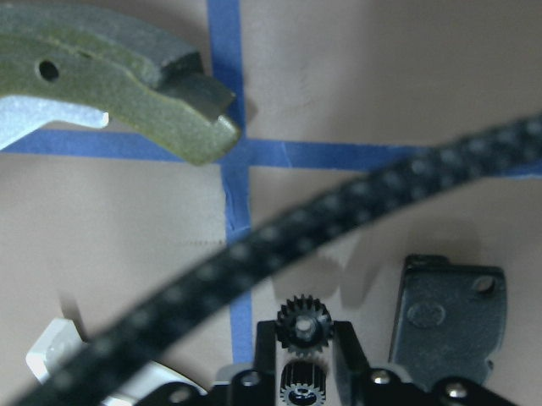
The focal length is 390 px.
Measured at the fingertips, my distance to the small black bearing gear at pixel [304, 320] is 0.7 inches.
